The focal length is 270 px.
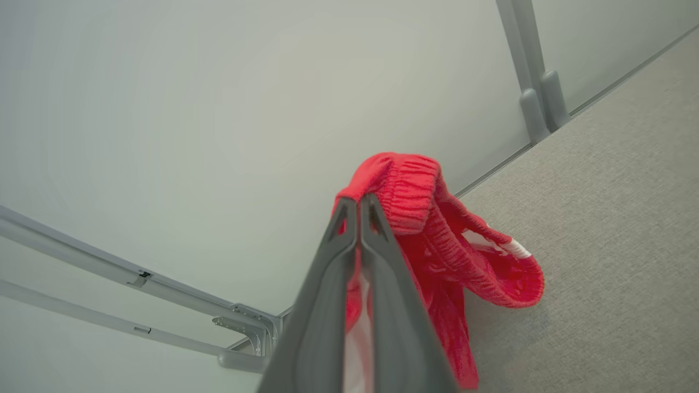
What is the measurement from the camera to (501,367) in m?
0.244

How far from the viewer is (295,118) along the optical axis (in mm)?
513

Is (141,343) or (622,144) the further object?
(141,343)

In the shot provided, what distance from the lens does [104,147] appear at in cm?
46.1

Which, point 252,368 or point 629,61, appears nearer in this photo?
point 629,61

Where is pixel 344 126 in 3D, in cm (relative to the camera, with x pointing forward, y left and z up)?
(54.4, 1.3, 12.2)

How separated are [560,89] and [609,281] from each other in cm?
55.4

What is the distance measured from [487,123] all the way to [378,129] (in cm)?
26.5

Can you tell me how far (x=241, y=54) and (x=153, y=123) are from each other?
19.9 cm

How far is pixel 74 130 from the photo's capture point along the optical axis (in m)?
0.434

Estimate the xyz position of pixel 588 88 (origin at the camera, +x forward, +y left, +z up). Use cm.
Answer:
(63.3, -58.3, 23.9)

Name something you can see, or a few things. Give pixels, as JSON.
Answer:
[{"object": "red garment", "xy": [452, 257]}]

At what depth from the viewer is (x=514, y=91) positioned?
1.931 ft

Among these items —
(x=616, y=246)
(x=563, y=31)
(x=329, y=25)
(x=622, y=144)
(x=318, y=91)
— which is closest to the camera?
(x=616, y=246)

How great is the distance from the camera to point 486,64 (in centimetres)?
54.0

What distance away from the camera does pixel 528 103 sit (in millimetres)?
609

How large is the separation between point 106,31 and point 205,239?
0.429m

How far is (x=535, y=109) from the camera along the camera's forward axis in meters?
0.614
